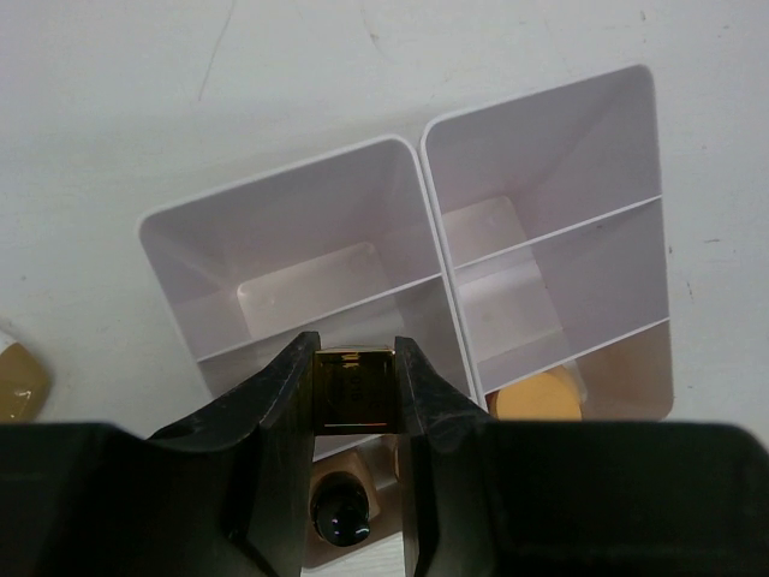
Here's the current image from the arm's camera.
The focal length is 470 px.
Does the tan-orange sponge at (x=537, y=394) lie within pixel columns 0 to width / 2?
no
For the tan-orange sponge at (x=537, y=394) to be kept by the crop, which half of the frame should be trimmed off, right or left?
left
